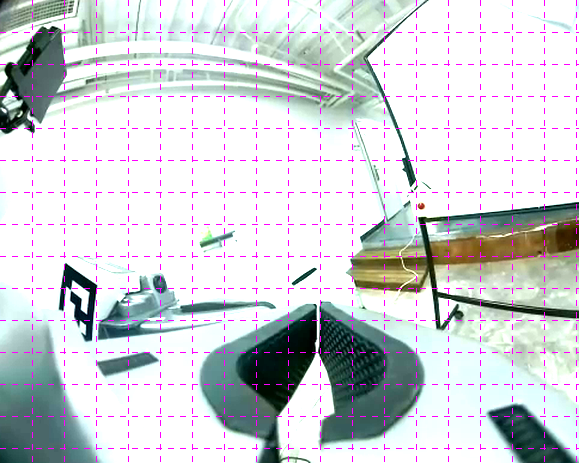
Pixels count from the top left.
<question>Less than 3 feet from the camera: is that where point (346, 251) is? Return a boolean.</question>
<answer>False</answer>
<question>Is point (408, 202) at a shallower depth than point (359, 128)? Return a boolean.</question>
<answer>False</answer>
